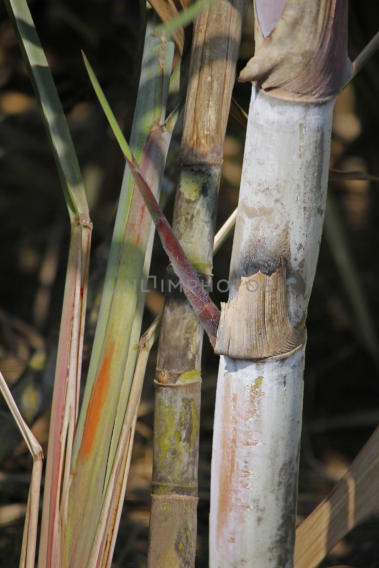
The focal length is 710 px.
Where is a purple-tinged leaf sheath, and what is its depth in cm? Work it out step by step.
Pixel: (178, 258)
Opposite edges: (125, 156), (214, 345)
Apparent size = √((214 - 125)² + (345 - 156)²) = 209 px
Actual size ≈ 8.2 cm
Distance from the camera = focal length × actual size / apparent size = 710 × 8.2 / 209 = 27.9 cm
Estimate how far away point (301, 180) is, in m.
0.266
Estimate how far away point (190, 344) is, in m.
0.314
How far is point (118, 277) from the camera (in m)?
0.310
